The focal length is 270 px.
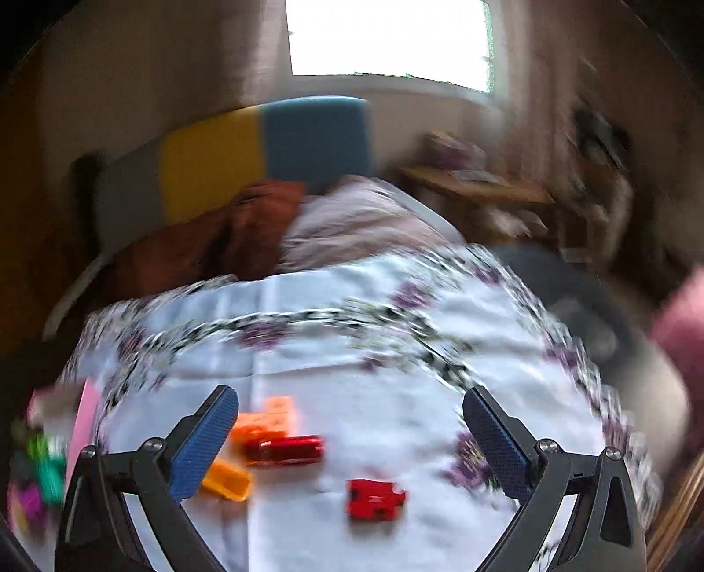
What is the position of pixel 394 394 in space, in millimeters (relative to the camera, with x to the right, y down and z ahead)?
(44, 86, 260)

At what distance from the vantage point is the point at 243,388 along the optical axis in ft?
0.885

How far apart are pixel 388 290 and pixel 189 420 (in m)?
0.341

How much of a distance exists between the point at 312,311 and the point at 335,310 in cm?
3.1

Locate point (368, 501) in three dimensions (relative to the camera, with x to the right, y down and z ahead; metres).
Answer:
(0.014, 0.145, 0.166)

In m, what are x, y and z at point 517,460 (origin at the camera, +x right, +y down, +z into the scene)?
(0.050, 0.046, 0.061)

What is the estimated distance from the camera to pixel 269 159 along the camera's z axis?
2.524 feet

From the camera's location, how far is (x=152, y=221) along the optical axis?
2.445ft

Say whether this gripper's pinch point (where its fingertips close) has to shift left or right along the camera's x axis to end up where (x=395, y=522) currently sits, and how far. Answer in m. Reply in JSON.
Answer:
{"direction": "right", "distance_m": 0.034}

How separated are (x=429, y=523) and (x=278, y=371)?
21.7cm

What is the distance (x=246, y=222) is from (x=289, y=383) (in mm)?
459

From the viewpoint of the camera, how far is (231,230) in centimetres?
59.4

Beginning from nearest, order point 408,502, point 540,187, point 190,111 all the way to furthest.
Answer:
point 408,502
point 190,111
point 540,187

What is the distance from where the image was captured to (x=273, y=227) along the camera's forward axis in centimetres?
60.7

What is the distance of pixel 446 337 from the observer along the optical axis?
1.032 feet

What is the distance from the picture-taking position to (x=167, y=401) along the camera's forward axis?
9.78 inches

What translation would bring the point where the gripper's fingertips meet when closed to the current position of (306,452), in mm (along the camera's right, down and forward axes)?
(-37, 81, 68)

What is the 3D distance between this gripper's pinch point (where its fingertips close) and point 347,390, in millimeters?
147

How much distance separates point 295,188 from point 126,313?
1.764 ft

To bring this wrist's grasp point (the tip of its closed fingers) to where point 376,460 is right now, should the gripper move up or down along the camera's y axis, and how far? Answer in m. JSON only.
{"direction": "down", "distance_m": 0.095}

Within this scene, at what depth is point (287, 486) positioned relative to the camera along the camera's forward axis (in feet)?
0.615

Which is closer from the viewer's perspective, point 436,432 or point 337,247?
point 436,432

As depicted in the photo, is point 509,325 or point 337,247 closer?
point 509,325

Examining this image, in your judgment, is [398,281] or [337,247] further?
[337,247]

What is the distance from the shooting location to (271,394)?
0.264 m

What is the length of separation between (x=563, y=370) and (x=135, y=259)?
0.992m

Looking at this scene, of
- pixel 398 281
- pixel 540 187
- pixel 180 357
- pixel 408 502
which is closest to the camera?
pixel 408 502
